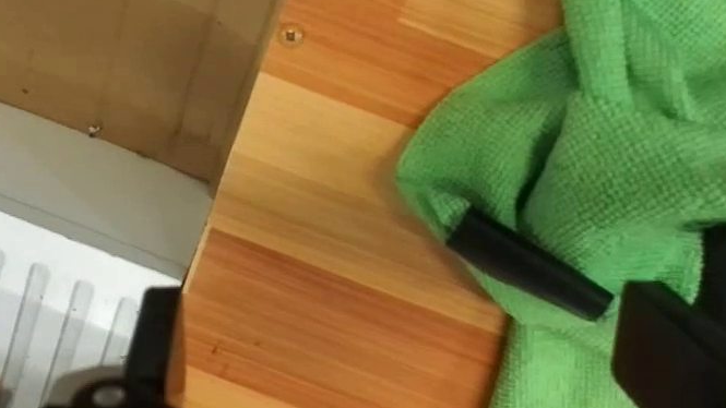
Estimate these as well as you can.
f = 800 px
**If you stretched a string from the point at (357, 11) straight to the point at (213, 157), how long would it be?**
Approx. 6.1 inches

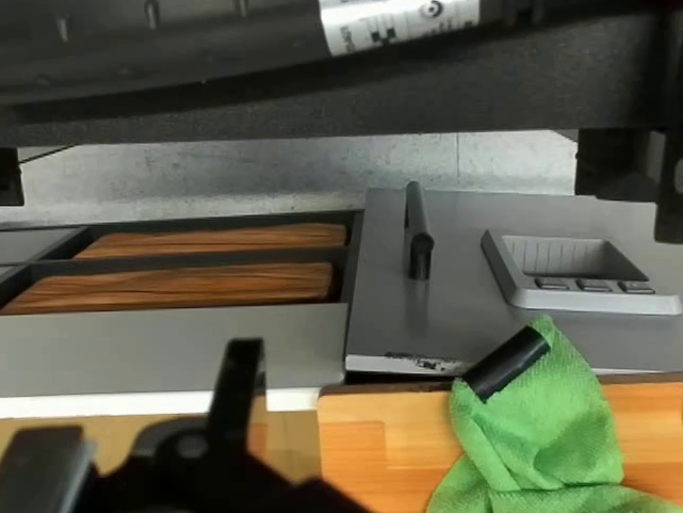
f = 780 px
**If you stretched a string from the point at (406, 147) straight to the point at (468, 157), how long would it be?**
Approx. 3.0 inches

